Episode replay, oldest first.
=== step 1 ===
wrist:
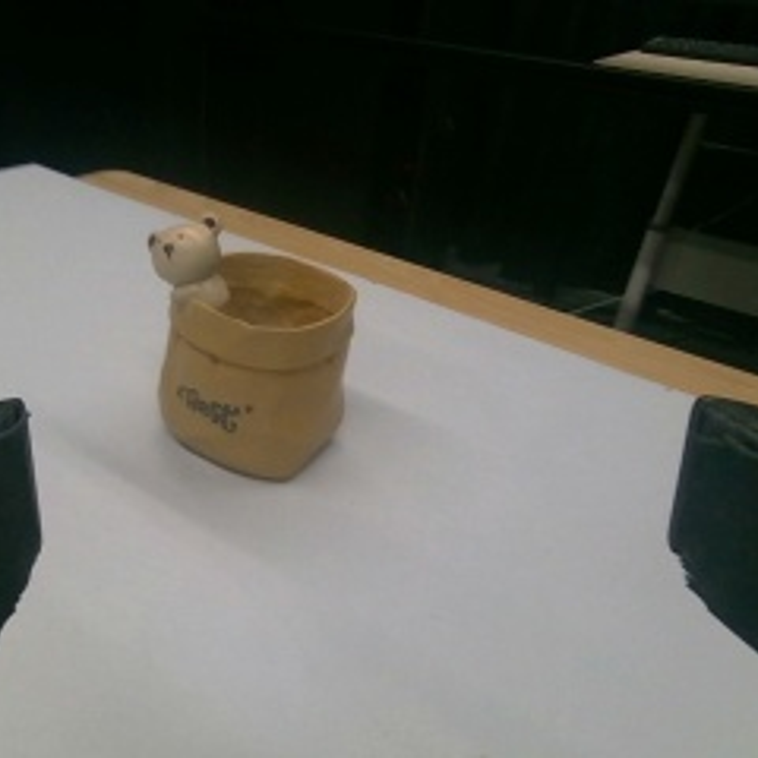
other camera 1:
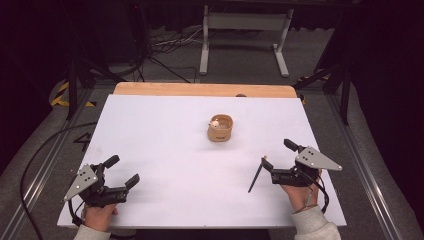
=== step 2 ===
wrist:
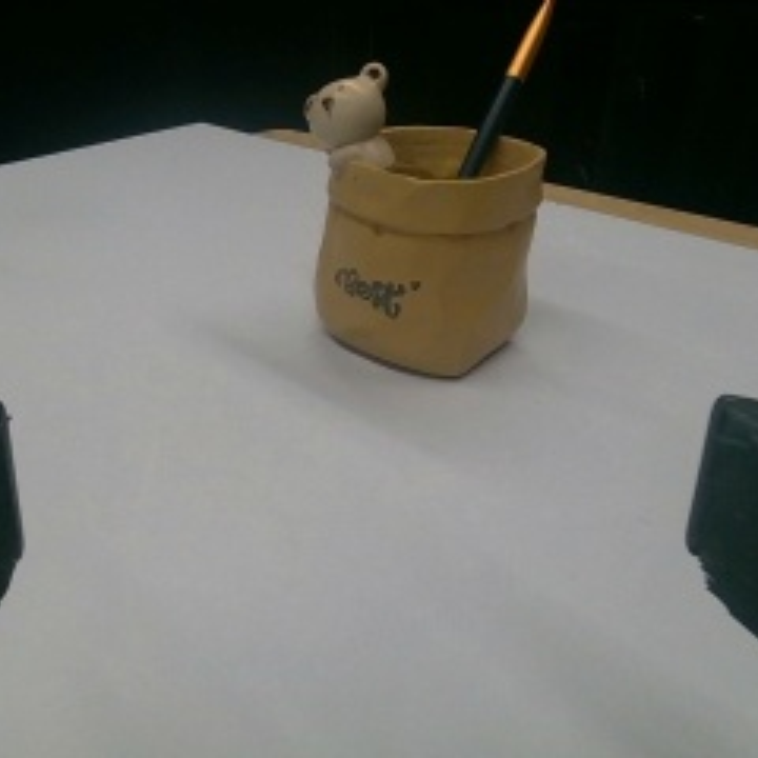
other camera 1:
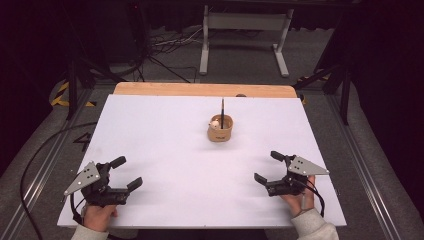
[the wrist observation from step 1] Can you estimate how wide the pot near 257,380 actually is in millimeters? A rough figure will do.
75 mm
